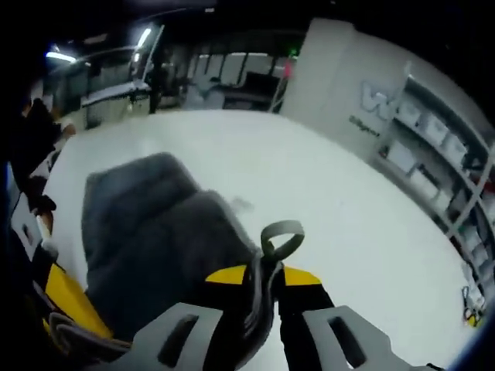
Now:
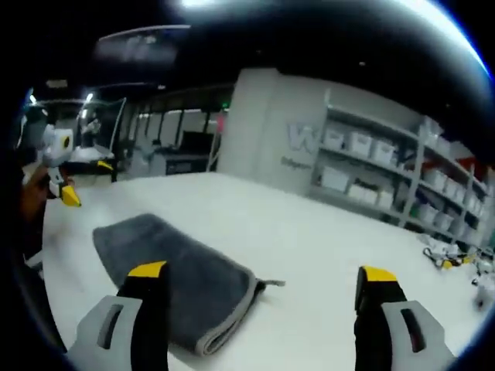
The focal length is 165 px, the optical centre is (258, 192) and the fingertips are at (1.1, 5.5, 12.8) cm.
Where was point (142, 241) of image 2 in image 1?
[134, 194]
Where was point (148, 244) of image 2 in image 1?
[140, 199]
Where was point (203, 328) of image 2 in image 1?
out of view
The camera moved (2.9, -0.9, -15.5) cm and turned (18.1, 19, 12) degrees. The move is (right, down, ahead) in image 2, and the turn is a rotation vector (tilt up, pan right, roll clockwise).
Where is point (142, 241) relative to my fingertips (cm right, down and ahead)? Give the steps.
Match in image 1: (134, 194)
Lens distortion: large, but it has little effect on this depth
With the camera's turn undone = (134, 194) rotated by (-18.1, -19, -12) degrees = (2, 312)
Shift in x = 2 - 142 = -140 px
Pixels from centre = 2 - 258 = -256 px
Depth = (focal length * move right - pixels from centre * move ahead) / shift = (165 * 2.9 - (-256) * (-15.5)) / (-140) = (478.5 - 3968) / (-140) = -3489.5 / (-140) = 24.9 cm
Right of the camera: about -22.3 cm
Down from the camera: about 9.5 cm
From the fingertips = (right, down, depth) - fingertips = (-22.3, 9.5, 24.9) - (1.1, 5.5, 12.8) = (-23.4, 4.0, 12.1) cm
Is that point where the fingertips would close? no
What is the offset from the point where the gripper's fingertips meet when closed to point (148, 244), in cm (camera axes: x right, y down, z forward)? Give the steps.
Match in image 1: (140, 199)
Lens distortion: large, but it has little effect on this depth
With the camera's turn undone = (140, 199) rotated by (-18.1, -19, -12) degrees = (15, 317)
Shift in x = 15 - 148 = -133 px
Pixels from centre = 15 - 258 = -243 px
Depth = (focal length * move right - pixels from centre * move ahead) / shift = (165 * 2.9 - (-243) * (-15.5)) / (-133) = (478.5 - 3766.5) / (-133) = -3288 / (-133) = 24.7 cm
Right of the camera: about -20.5 cm
Down from the camera: about 9.8 cm
From the fingertips = (right, down, depth) - fingertips = (-20.5, 9.8, 24.7) - (1.1, 5.5, 12.8) = (-21.6, 4.3, 11.9) cm
Is that point where the fingertips would close? no
